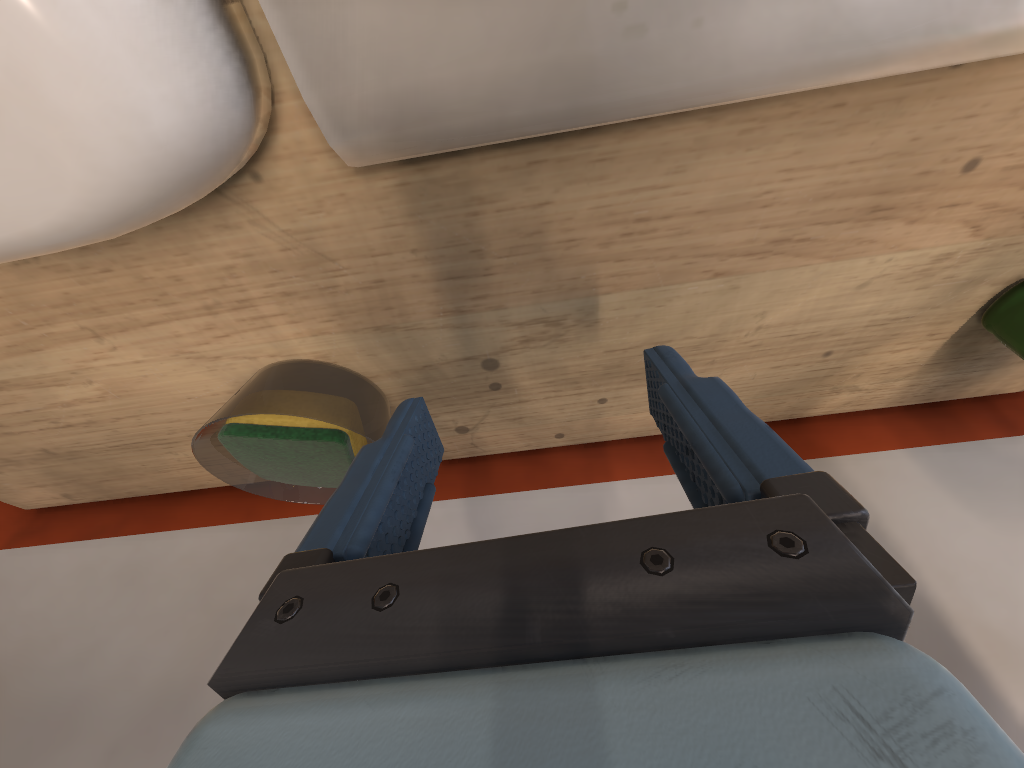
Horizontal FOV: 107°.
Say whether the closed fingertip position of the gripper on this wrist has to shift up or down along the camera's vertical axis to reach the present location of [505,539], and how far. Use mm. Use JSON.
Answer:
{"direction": "down", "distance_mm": 19}

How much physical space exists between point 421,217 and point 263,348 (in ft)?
0.437

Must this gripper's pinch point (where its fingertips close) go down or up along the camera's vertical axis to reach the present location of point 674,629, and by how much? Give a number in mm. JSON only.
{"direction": "down", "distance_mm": 23}

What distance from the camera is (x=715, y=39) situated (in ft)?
0.372

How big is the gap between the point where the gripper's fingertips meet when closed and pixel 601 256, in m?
0.091

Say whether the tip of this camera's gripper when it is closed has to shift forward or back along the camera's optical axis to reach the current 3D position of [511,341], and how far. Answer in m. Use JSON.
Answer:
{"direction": "forward", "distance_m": 0.082}

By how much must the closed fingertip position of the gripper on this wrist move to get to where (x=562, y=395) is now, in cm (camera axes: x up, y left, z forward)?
(-0.1, -2.8, 12.7)

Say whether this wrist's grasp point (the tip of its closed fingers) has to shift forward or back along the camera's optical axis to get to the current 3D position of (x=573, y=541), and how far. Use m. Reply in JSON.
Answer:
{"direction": "back", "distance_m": 0.091}

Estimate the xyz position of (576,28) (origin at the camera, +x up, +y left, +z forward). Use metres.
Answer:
(0.102, -0.019, 0.109)

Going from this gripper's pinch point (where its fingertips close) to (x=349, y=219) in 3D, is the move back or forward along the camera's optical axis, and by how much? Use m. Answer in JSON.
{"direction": "forward", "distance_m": 0.019}

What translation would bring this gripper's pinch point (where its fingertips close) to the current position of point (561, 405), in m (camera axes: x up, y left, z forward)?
(-0.009, -0.028, 0.136)

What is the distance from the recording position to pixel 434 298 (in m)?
0.207

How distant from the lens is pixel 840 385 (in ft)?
0.953

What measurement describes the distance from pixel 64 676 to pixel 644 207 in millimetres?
498

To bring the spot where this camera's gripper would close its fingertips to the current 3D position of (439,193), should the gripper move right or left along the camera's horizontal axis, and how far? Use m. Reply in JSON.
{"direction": "left", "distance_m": 0.041}

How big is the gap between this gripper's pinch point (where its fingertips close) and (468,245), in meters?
0.088

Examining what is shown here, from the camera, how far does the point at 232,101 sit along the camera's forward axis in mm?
117

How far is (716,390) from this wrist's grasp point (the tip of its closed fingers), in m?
0.068

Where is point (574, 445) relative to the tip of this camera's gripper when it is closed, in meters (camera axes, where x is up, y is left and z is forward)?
(-0.048, -0.047, 0.189)
